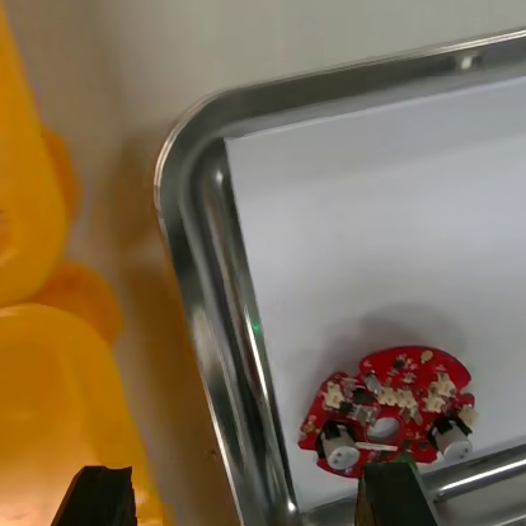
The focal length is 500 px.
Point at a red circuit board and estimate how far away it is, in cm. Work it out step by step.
Position in the image: (390, 404)
Opposite edges: (302, 427), (467, 394)
Size in pixels = √((467 - 302)² + (427 - 394)²) = 168 px
Real size ≈ 8.9 cm
Depth = focal length × real size / size in pixels = 500 × 8.9 / 168 = 26.5 cm
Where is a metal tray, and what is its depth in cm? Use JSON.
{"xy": [193, 189], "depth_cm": 19.7}
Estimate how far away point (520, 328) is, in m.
0.267
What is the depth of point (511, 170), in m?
0.240
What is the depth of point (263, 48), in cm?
20.7
